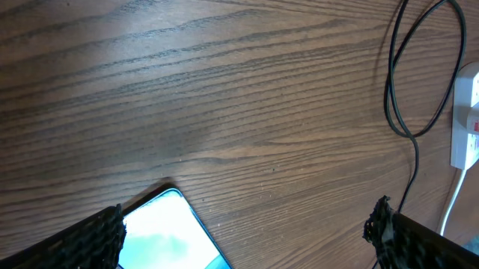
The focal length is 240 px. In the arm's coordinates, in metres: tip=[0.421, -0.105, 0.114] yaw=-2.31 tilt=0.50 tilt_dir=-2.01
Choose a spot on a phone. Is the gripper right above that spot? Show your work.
Phone: at (168, 243)
Where the gripper would land: (170, 135)
Gap right in the image ≈ -0.010 m
Gap up in the image ≈ -0.099 m
Image right, in the arm's axes = (cos(yaw), sin(yaw)) = (cos(-2.31), sin(-2.31)) = (-0.674, -0.739)
Image up, in the arm's axes = (-sin(yaw), cos(yaw)) = (0.739, -0.674)
Move = gap right × image right + gap up × image up = -0.010 × (-0.674, -0.739) + (-0.099) × (0.739, -0.674) = (-0.066, 0.074) m
New position = tip + move = (0.421, -0.105) + (-0.066, 0.074) = (0.355, -0.031) m
Distance to move = √((-0.066)² + 0.074²) = 0.099 m
Lined up (within 0.02 m)? 0.099 ≥ 0.02, so no
